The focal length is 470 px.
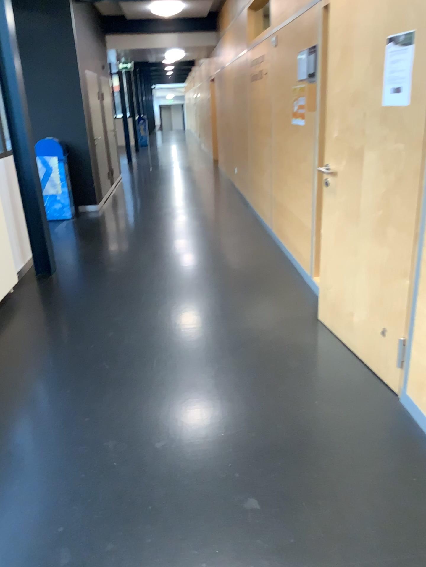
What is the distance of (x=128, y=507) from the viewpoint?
1.80 metres

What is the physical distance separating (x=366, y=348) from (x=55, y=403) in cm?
173

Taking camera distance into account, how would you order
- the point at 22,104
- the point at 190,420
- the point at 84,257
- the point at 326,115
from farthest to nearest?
the point at 84,257 → the point at 22,104 → the point at 326,115 → the point at 190,420

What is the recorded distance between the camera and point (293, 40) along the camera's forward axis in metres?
3.90

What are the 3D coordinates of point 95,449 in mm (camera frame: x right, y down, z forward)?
(-525, 777, 2117)

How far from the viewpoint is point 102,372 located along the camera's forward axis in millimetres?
2738

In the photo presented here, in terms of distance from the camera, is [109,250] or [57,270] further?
[109,250]

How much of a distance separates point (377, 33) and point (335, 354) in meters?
1.73

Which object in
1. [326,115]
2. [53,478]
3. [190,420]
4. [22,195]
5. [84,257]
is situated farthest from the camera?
[84,257]

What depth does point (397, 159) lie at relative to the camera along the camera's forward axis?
217 centimetres

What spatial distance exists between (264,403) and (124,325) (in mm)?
1301

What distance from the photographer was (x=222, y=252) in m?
4.83

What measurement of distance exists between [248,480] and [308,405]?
59 cm

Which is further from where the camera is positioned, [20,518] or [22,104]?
[22,104]

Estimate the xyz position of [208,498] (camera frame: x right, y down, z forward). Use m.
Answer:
(-0.01, 0.86, 1.83)

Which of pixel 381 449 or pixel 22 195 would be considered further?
pixel 22 195

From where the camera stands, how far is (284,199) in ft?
14.7

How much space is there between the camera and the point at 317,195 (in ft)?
9.81

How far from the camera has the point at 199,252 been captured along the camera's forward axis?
4.85 metres

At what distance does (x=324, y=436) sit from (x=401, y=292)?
781 mm

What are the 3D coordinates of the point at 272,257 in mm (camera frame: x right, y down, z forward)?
(612, -205, 4730)

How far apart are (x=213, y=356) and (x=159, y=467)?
3.10 ft

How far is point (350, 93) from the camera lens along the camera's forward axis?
2.52 metres
